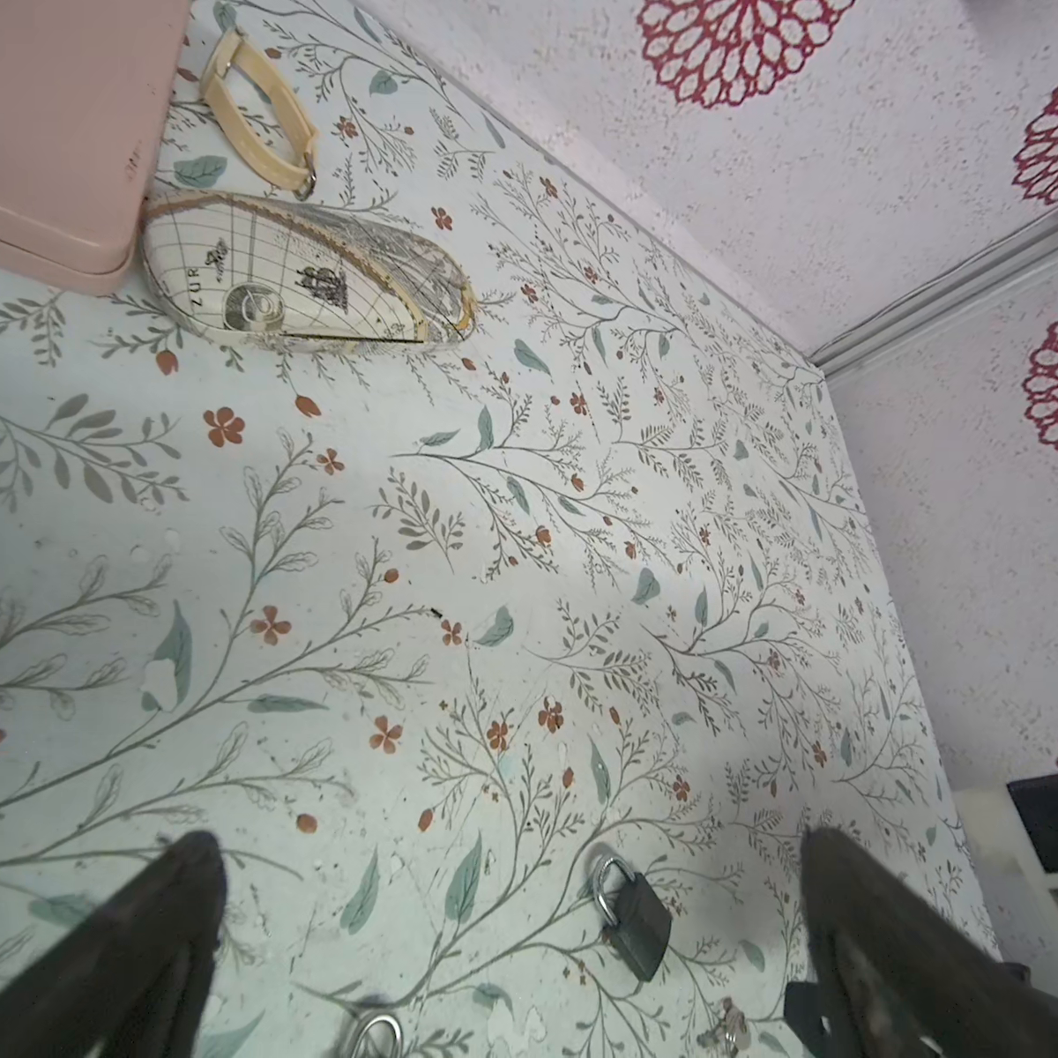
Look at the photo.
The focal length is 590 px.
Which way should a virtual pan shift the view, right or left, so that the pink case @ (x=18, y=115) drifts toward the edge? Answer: right
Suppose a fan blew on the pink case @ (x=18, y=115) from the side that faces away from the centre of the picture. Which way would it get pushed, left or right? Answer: right
